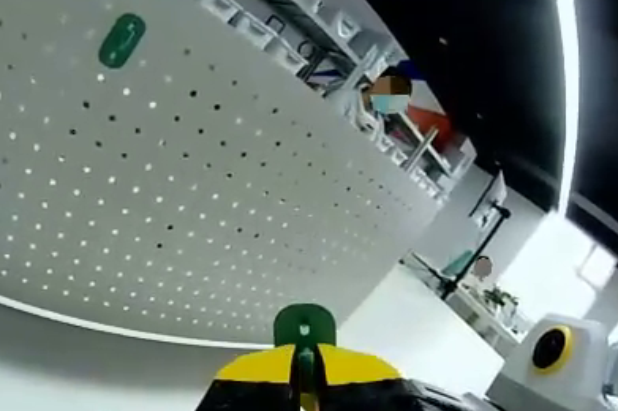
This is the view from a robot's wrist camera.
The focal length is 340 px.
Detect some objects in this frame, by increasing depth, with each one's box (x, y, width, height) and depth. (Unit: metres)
1. black oval object: [533, 329, 33, 41]; 0.121 m
2. green oval plastic piece: [273, 304, 64, 47]; 0.122 m
3. green oval plastic piece: [98, 13, 49, 57]; 0.211 m
4. white storage bin: [232, 11, 45, 38]; 2.143 m
5. white storage bin: [266, 36, 41, 38]; 2.306 m
6. white storage bin: [315, 0, 47, 41]; 2.522 m
7. white storage bin: [348, 28, 47, 30]; 2.743 m
8. green potted plant: [484, 285, 34, 26]; 3.221 m

